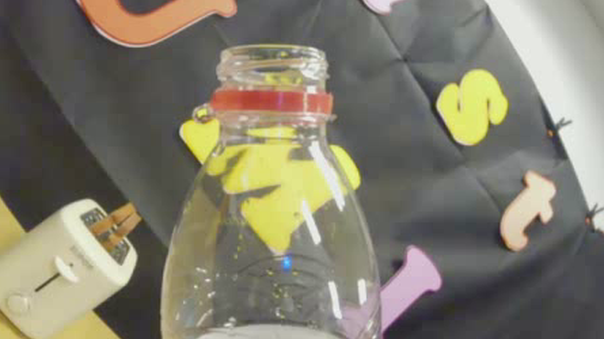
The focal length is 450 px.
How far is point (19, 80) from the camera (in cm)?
74.6
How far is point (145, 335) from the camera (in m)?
0.798
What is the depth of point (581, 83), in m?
1.338
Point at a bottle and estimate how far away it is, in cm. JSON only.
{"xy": [268, 270], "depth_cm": 9.6}
